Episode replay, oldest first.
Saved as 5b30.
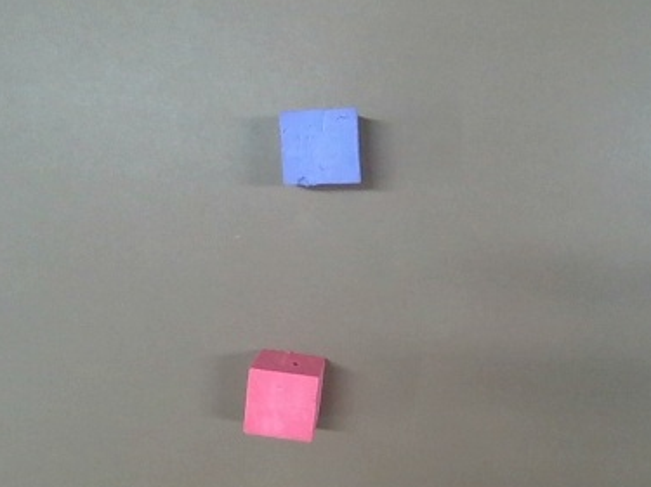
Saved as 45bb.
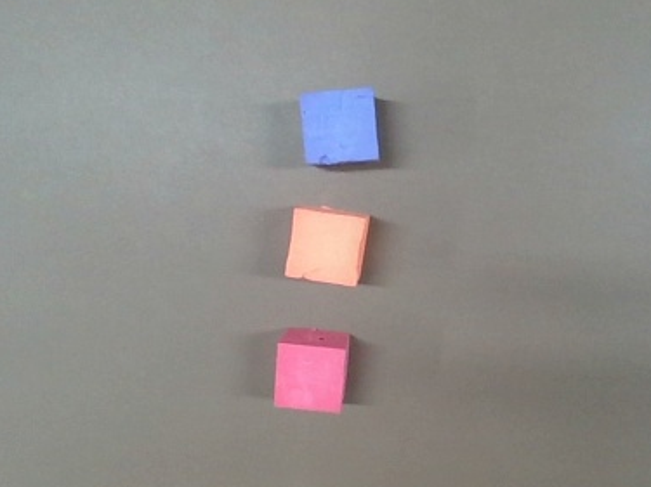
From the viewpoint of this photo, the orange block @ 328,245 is 576 millimetres away.
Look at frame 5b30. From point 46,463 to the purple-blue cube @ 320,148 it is 408 millimetres.
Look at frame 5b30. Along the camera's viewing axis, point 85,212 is 628 millimetres out.
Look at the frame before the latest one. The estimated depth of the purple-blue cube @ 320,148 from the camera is 545 millimetres.
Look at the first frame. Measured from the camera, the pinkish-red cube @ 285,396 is 569 millimetres away.
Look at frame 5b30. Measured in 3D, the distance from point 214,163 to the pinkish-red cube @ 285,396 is 215 millimetres.
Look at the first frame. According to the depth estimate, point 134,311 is 633 millimetres from the camera.
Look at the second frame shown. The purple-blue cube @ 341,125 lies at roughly 568 millimetres from the camera.
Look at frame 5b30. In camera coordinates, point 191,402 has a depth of 637 millimetres.
